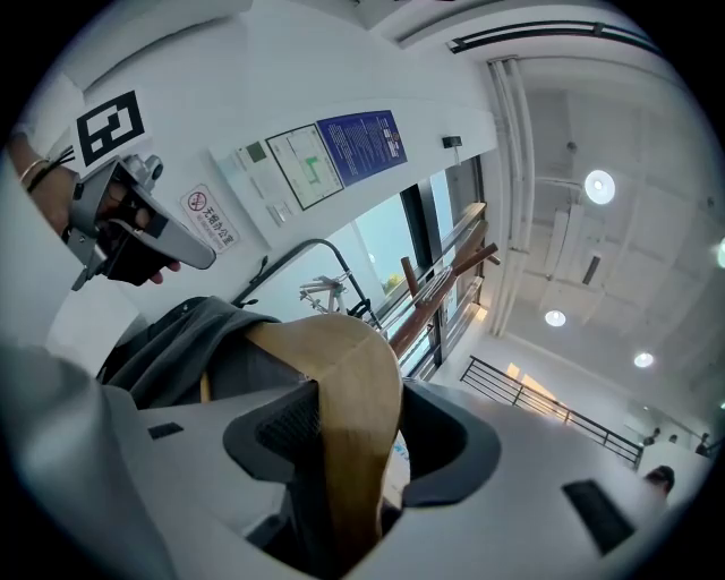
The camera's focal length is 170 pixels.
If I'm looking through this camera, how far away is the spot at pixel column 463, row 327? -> 378.9 cm
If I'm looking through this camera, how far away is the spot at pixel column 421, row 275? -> 169.3 cm
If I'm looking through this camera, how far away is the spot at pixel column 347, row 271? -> 76.9 cm
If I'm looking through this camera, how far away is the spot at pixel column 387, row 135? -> 66.9 cm
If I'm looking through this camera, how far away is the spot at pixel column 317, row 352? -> 10.0 cm
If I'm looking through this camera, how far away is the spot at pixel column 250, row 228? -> 51.7 cm
